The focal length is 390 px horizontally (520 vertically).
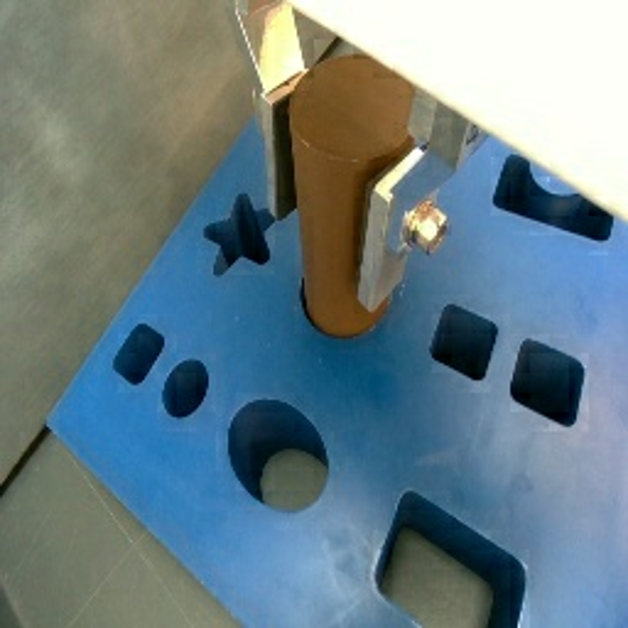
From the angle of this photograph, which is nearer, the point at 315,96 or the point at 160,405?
the point at 315,96

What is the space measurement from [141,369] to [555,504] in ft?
0.629

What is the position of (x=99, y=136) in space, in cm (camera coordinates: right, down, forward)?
(-13.8, -9.0, 25.4)

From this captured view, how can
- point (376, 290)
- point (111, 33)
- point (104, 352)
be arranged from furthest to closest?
point (111, 33) > point (104, 352) > point (376, 290)

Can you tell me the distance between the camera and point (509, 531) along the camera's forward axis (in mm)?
130

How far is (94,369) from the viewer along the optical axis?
19.2 cm

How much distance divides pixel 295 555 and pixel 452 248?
12.4cm

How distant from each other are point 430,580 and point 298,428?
0.078 metres

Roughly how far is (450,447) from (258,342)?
8.9 cm

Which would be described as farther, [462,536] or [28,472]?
[28,472]

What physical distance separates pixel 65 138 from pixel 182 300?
0.128 m

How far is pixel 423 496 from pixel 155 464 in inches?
4.33

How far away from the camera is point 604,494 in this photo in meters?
0.129

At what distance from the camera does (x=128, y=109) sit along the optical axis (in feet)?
0.864

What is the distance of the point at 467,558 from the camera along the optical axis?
0.161m

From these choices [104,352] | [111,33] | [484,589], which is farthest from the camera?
[111,33]

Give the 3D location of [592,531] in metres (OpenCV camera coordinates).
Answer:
(0.094, 0.053, 0.126)

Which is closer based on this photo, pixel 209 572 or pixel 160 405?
pixel 209 572

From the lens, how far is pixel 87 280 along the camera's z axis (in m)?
0.249

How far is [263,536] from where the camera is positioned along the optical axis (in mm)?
144

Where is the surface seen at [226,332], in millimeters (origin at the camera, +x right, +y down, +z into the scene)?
(-38, 6, 186)

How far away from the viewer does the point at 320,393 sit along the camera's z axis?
0.539 feet

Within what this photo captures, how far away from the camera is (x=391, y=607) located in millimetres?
127
